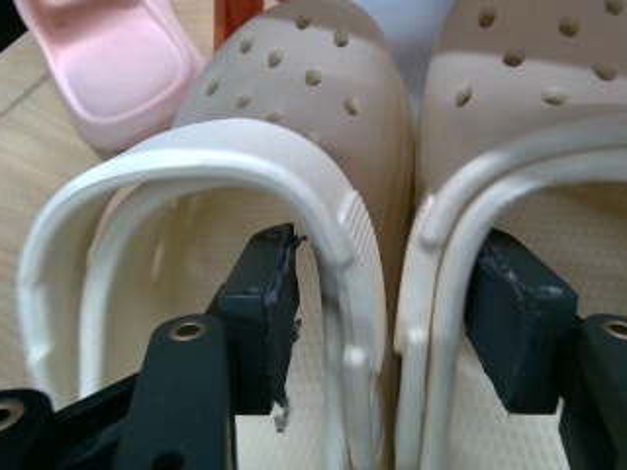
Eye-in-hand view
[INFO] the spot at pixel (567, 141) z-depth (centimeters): 8
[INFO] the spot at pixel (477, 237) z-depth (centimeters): 8
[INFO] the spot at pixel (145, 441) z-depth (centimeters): 5
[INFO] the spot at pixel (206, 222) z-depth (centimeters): 16
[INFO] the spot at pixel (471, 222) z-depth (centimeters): 8
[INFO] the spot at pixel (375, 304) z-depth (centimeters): 9
